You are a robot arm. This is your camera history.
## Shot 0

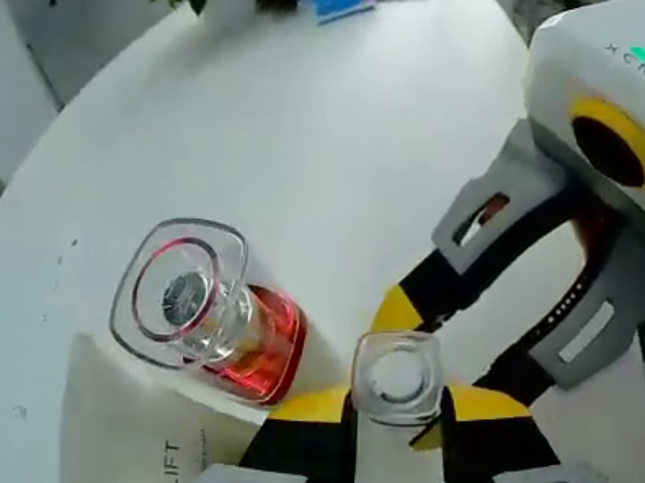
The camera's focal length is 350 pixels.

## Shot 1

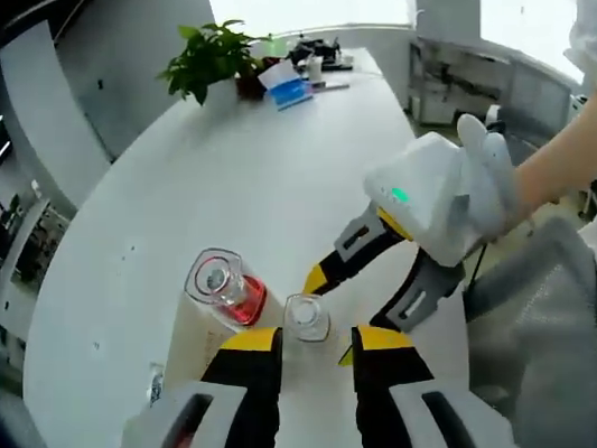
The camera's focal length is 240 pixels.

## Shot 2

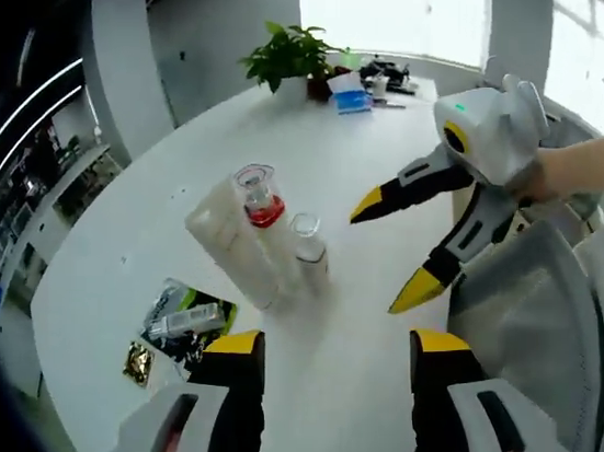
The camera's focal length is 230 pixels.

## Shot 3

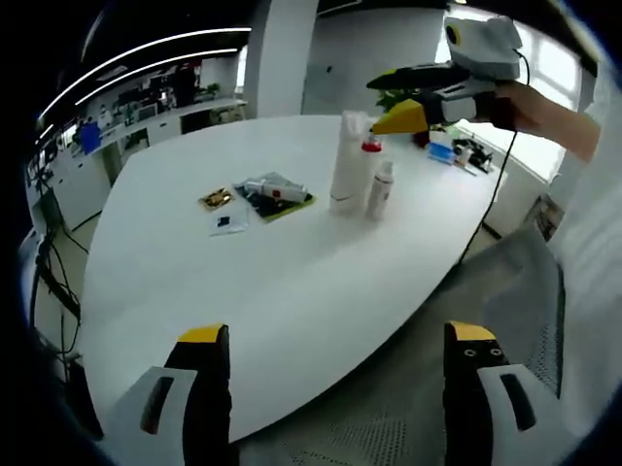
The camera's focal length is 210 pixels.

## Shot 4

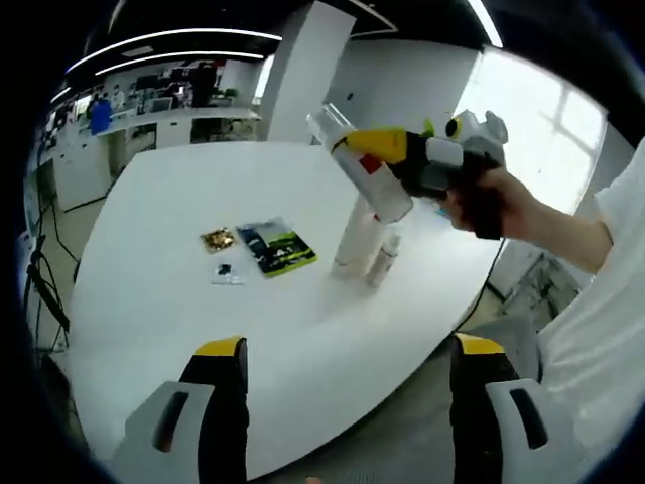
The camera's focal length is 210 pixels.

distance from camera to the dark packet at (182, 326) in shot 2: 9.8 in.
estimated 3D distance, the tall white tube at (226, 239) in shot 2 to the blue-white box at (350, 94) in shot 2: 29.0 in.
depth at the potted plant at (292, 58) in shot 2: 27.4 in.
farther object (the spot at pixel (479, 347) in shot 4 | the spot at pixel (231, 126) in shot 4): The spot at pixel (231, 126) in shot 4.
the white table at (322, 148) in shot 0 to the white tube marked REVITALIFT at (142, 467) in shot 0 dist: 12.9 in.
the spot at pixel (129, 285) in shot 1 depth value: 14.0 in.
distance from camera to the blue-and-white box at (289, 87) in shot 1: 25.3 in.
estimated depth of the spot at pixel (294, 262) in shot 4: 15.3 in.
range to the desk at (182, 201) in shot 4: 16.4 in.
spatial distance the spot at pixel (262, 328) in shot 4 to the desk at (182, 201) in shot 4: 15.7 in.
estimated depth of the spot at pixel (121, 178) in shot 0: 16.3 in.
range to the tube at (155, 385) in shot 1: 9.1 in.
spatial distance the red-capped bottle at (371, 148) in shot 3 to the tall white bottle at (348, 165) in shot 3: 2.2 in.
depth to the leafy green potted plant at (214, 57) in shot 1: 24.0 in.
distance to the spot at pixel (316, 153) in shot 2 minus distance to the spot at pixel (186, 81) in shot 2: -71.0 in.
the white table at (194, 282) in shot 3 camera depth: 9.0 in.
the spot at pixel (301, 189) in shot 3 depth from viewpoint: 14.5 in.
